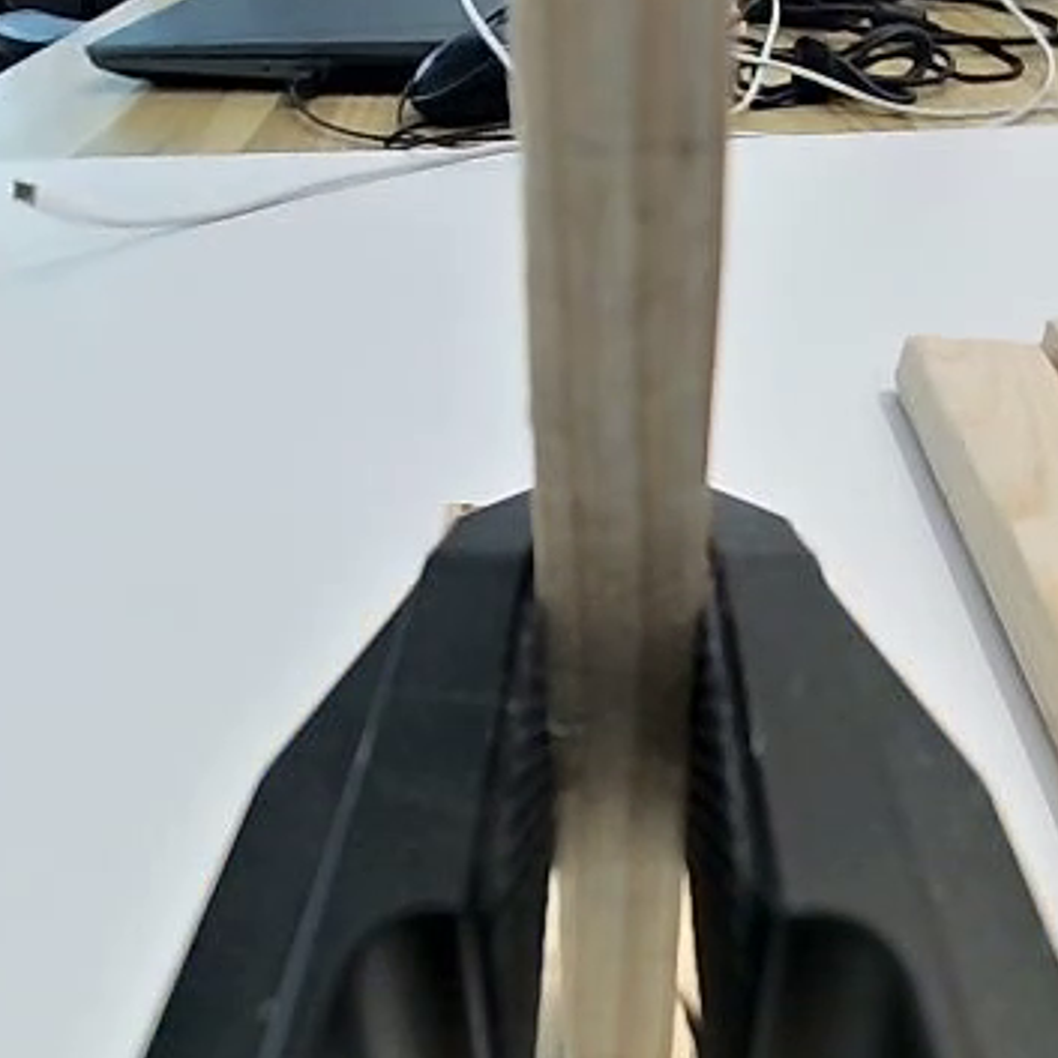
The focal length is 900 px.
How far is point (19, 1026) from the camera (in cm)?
12.9
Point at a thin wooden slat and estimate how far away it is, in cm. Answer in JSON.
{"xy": [618, 13], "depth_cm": 5.5}
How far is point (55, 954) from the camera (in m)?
0.14
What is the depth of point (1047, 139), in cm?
39.7
